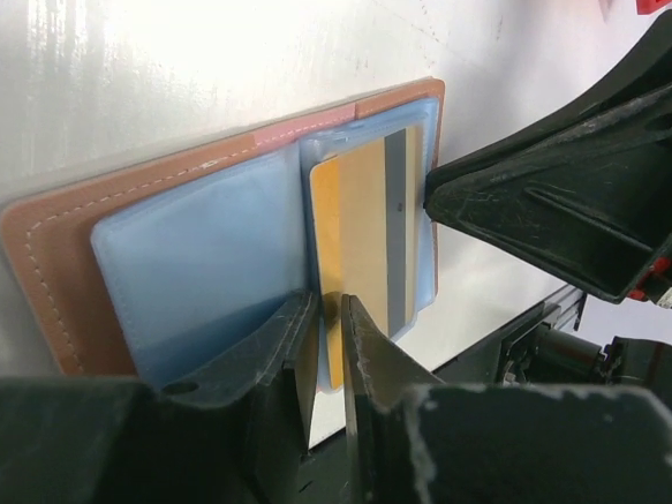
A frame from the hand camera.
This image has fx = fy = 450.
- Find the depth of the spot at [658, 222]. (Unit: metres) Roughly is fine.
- 0.16 metres
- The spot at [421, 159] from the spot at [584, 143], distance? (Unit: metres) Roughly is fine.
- 0.06 metres
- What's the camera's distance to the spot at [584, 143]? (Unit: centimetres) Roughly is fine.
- 16 centimetres
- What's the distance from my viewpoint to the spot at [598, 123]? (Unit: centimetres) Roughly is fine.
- 16 centimetres
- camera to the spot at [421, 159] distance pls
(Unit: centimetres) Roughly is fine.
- 17 centimetres
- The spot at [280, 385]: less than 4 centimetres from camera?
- no
